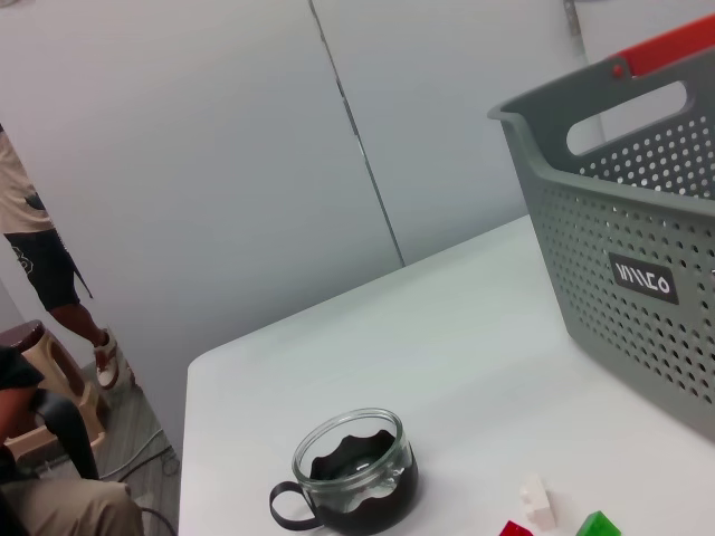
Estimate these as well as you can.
1. What depth does the camera see the point at x=547, y=365 at? A rough figure will do.
21 inches.
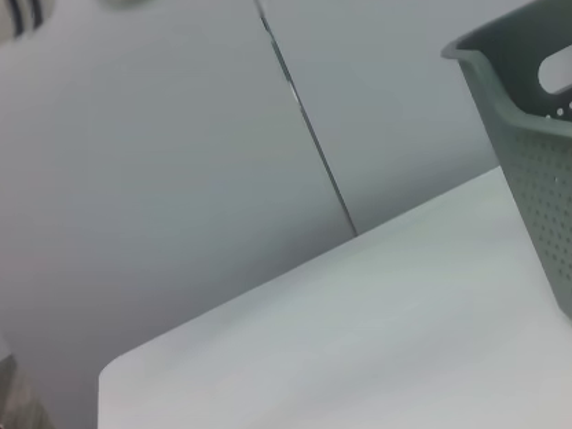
2. What depth does the camera see the point at x=73, y=193 at? A rough figure will do.
37 inches.
